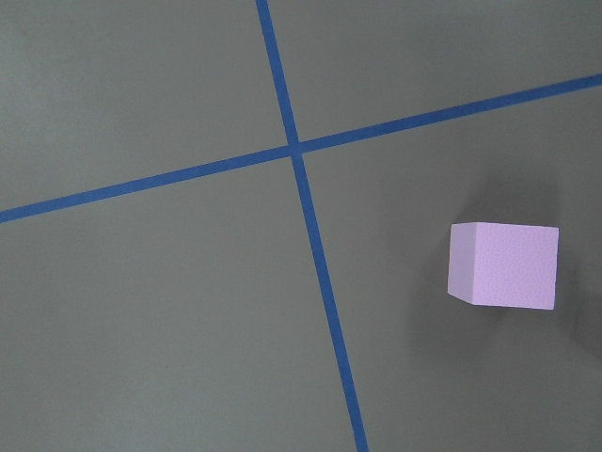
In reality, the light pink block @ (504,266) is 0.081 m wide.
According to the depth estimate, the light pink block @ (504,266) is 0.318 m from the camera.
